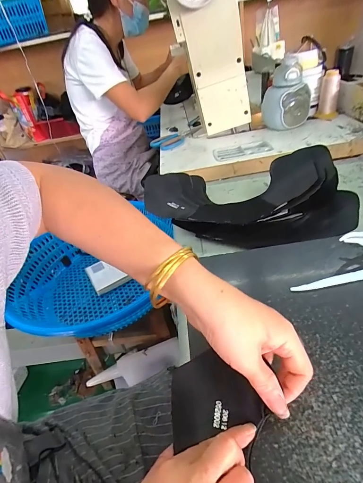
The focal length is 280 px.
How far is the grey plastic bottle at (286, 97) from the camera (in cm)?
75.8
